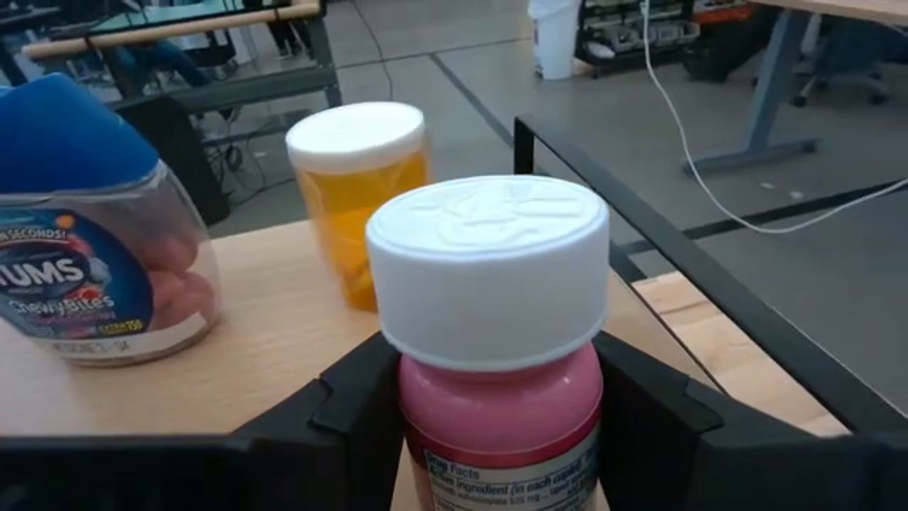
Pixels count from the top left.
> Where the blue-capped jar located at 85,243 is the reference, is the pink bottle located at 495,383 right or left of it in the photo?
right
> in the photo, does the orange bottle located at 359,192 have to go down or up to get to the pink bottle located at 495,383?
down
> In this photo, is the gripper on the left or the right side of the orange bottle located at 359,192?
right
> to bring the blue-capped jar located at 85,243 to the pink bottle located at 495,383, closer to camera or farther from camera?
closer
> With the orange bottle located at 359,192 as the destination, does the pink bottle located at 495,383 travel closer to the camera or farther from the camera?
farther
